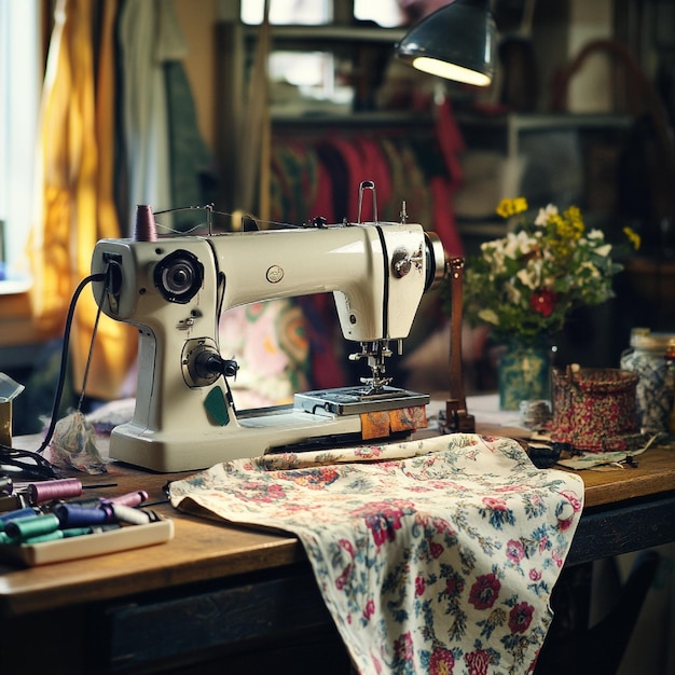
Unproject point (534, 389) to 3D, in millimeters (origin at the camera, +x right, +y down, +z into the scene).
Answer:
(432, 115, 2785)

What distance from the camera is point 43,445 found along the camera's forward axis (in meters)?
2.25

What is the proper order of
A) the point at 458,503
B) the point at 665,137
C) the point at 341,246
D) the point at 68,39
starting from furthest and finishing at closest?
the point at 665,137 → the point at 68,39 → the point at 341,246 → the point at 458,503

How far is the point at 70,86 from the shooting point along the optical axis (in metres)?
4.00

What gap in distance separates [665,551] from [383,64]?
233 cm

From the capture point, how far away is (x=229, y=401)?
224 centimetres

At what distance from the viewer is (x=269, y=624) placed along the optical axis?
176 cm

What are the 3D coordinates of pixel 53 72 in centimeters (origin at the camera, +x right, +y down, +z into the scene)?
(-89, -83, 397)

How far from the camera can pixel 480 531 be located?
6.28 feet

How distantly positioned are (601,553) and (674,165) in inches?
125

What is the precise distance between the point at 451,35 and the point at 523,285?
0.55 m

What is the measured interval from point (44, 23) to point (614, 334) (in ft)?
8.18

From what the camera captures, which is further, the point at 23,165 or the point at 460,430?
the point at 23,165

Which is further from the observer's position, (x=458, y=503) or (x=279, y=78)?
(x=279, y=78)

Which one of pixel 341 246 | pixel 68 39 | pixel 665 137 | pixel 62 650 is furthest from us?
pixel 665 137

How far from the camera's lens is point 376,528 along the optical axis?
5.96ft

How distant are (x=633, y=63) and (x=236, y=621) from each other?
3.89 meters

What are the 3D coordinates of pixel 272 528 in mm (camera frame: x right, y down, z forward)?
(-92, 270, 1790)

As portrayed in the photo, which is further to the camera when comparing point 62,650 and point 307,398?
point 307,398

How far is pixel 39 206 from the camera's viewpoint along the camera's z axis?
13.1 ft

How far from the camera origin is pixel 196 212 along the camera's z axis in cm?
434

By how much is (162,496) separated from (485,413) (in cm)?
99

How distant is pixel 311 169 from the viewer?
14.6 ft
